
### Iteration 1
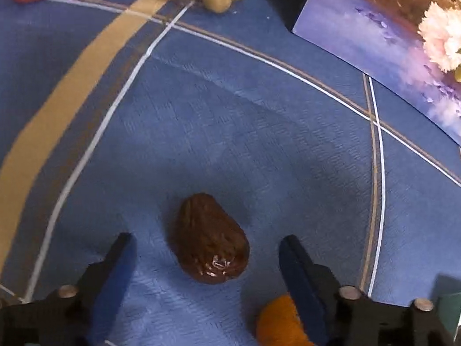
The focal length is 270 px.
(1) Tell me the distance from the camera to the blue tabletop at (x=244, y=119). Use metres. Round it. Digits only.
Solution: 0.18

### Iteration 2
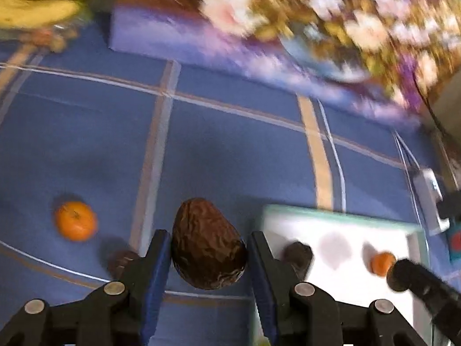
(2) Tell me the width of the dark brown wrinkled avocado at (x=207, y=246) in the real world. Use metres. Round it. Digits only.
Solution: 0.04
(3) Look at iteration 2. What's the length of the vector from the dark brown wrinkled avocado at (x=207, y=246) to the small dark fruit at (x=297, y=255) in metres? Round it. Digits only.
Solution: 0.16
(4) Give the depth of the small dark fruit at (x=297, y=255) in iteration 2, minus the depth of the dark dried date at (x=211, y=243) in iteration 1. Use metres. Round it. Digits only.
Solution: 0.12
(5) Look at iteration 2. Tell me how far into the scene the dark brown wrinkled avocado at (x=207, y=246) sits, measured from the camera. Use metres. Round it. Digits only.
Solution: 0.11
